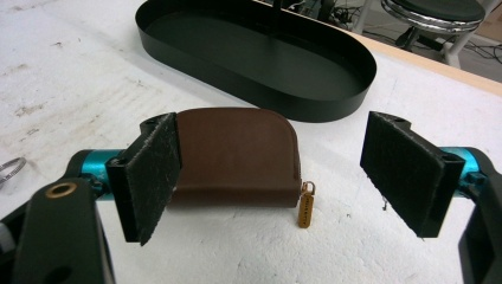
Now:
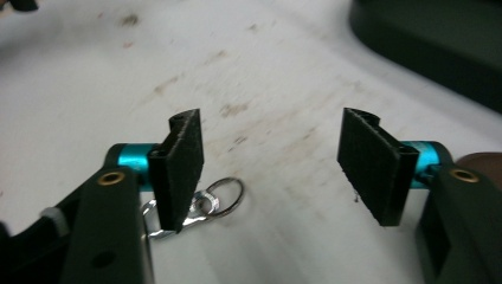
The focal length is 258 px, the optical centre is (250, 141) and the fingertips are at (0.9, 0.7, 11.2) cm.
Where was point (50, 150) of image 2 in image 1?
out of view
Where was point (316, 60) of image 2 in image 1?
[111, 67]
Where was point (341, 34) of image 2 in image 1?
[134, 48]
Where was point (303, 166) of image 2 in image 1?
[86, 141]
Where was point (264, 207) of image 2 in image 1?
[47, 174]
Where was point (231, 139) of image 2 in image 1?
[23, 132]
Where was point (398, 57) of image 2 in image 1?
[169, 61]
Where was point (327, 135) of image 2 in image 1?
[109, 118]
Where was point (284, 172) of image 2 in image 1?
[69, 147]
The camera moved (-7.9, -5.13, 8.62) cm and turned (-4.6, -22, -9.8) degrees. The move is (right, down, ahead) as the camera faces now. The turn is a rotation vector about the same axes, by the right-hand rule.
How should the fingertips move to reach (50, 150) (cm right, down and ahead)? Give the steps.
Same point in image 1: out of view, so can't triangulate
Estimated depth ≈ 19.9 cm
Right of the camera ≈ -15.6 cm
Down from the camera ≈ 0.7 cm
From the fingertips = (right, down, depth) - fingertips = (-15.6, 0.7, 19.9) - (0.9, 0.7, 11.2) = (-16.5, 0.0, 8.7) cm
Would the fingertips close on that exact spot? no
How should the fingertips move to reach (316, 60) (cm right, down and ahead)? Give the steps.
Same point in image 1: (111, 67)
Lens distortion: small
Without the rotation = (111, 67) rotated by (4.6, 22, 9.8) degrees = (234, 40)
Disparity in x = 234 - 316 = -82 px
Pixels from centre = 234 - 250 = -16 px
Depth = (focal length · move right - pixels from centre · move ahead) / disparity = (258 · (-7.9) - (-16) · 8.62) / (-82) = (-2038.2 - (-137.92)) / (-82) = -1900.28 / (-82) = 23.2 cm
Right of the camera = (x - centre x) · depth / focal length = (316 - 250) · 23.2 / 258 = 5.9 cm
Down from the camera = (y - centre y) · depth / focal length = (60 - 141) · 23.2 / 258 = -7.3 cm
From the fingertips = (right, down, depth) - fingertips = (5.9, -7.3, 23.2) - (0.9, 0.7, 11.2) = (5.0, -8.0, 12.0) cm
Would the fingertips close on that exact spot? no
